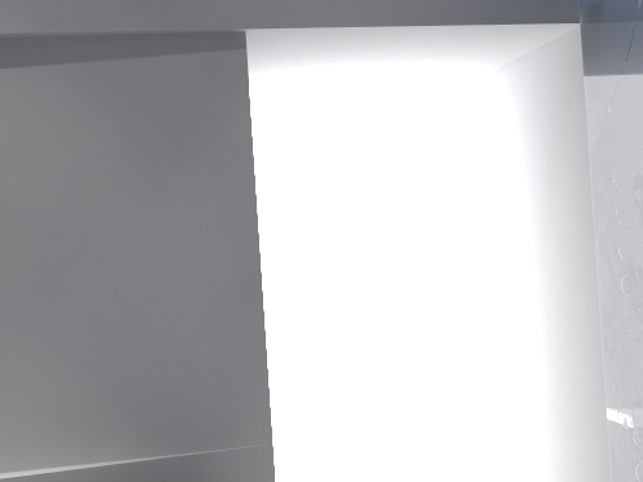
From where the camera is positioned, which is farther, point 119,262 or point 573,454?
point 573,454

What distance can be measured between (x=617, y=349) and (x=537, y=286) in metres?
0.72

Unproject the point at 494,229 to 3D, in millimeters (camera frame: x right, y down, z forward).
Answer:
(641, -41, 4221)

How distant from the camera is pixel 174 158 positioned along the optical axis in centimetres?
305

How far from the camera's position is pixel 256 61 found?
3.59 m

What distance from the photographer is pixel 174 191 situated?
305 cm

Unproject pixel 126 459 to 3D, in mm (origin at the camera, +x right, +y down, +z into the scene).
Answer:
(-500, 563, 3025)

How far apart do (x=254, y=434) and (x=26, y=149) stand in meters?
0.94

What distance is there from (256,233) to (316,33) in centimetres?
58

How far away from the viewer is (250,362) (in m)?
3.07

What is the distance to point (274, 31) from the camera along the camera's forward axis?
311cm

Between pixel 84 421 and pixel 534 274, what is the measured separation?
1.57 meters

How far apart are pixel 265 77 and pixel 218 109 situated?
89 cm

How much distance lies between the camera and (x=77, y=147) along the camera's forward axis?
3.02 meters

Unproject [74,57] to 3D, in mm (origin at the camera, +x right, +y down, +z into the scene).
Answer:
(-631, -472, 3018)

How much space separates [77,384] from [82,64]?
0.82 metres

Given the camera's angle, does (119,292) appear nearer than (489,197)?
Yes

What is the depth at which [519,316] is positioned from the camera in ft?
13.1

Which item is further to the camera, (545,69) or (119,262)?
(545,69)

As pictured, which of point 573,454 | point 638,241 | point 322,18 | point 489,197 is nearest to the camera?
point 638,241

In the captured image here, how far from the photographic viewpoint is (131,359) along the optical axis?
3030 millimetres

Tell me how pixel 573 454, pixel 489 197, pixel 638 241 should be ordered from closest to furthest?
pixel 638 241, pixel 573 454, pixel 489 197

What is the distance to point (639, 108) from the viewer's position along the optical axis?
284 cm
